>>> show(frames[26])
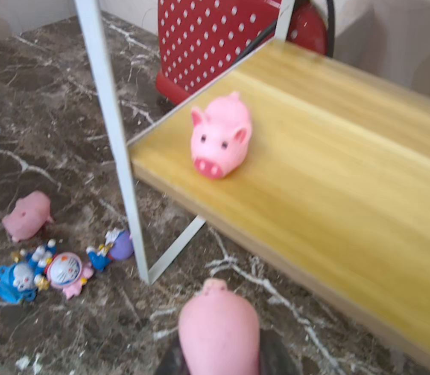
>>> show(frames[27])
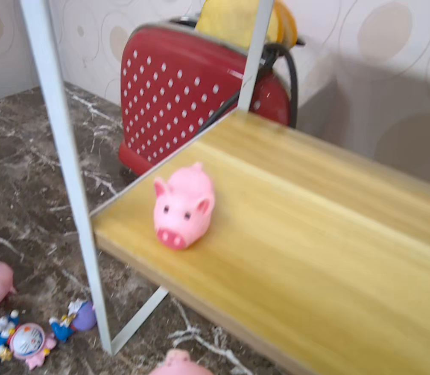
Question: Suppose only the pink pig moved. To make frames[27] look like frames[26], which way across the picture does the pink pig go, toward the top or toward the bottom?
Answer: Toward the top

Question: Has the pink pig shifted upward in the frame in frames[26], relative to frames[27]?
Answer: Yes

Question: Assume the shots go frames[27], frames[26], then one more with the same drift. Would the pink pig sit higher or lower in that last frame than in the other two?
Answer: Higher

